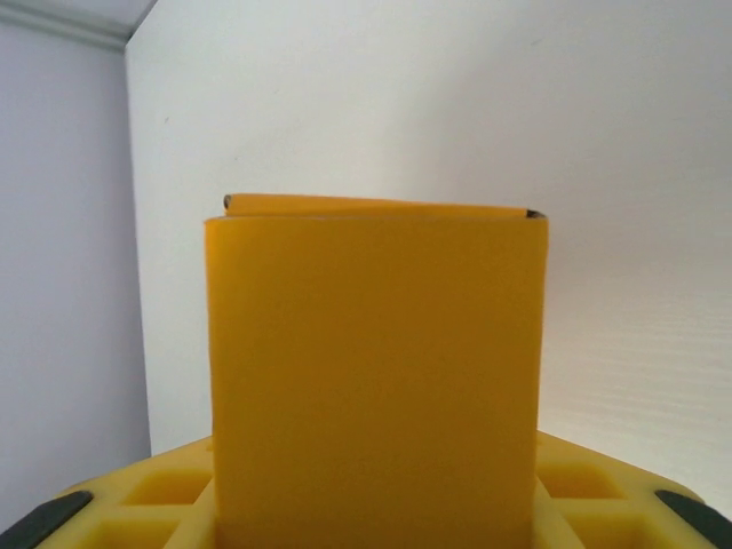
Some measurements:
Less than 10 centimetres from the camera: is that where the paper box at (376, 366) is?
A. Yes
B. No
A
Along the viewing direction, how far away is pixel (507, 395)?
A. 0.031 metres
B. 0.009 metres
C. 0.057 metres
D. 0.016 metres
C
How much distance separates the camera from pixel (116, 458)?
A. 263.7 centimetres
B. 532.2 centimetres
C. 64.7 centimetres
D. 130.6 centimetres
C
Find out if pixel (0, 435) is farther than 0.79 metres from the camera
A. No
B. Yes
A
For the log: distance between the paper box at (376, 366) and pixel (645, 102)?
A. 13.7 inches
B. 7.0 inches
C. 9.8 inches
B
